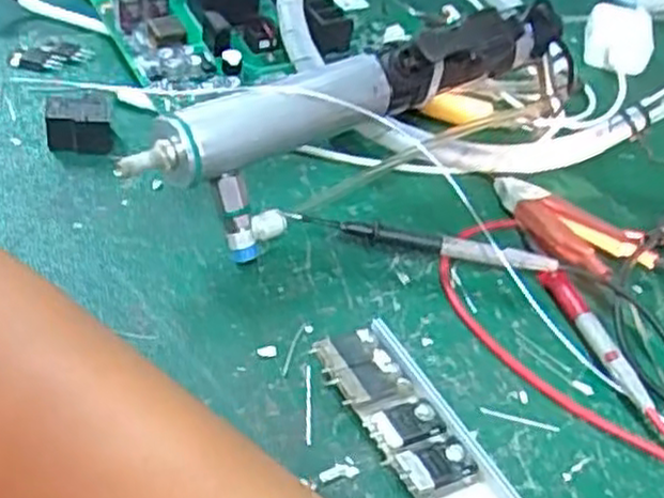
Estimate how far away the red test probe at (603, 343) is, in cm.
35.6
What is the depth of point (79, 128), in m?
0.40
